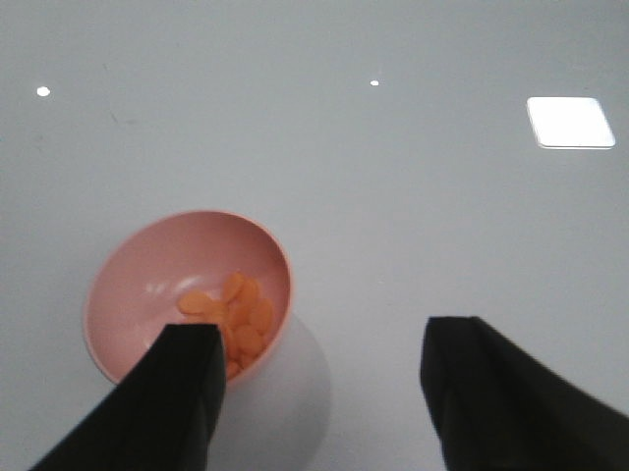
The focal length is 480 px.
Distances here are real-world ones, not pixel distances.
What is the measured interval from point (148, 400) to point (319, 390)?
0.259 m

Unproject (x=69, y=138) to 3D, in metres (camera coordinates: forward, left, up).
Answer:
(0.497, 0.247, 0.087)

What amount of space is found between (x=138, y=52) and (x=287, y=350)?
428 millimetres

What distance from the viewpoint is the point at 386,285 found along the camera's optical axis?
0.375 meters

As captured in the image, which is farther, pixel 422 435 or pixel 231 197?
pixel 231 197

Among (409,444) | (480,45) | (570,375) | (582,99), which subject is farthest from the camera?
(480,45)

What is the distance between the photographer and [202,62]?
1.869ft

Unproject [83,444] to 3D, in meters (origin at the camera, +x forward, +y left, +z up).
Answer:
(0.074, 0.035, -0.033)

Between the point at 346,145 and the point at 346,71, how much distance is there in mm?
121

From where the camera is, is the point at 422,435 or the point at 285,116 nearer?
the point at 422,435

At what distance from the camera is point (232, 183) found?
0.448 meters

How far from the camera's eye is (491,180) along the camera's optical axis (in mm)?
438

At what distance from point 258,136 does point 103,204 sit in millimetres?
159

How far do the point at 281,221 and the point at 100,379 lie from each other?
0.595 ft

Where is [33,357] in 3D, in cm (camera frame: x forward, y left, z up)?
(35.1, 20.0, -9.6)

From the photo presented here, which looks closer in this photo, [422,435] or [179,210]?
[422,435]

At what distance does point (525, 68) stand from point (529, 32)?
72 millimetres

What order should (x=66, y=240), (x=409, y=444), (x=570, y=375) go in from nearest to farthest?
(x=409, y=444)
(x=570, y=375)
(x=66, y=240)

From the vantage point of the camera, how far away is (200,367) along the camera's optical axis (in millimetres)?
94

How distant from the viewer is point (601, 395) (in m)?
0.318

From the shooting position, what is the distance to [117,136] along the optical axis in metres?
0.496

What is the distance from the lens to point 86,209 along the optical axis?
1.430 ft

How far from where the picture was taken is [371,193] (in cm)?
43.3
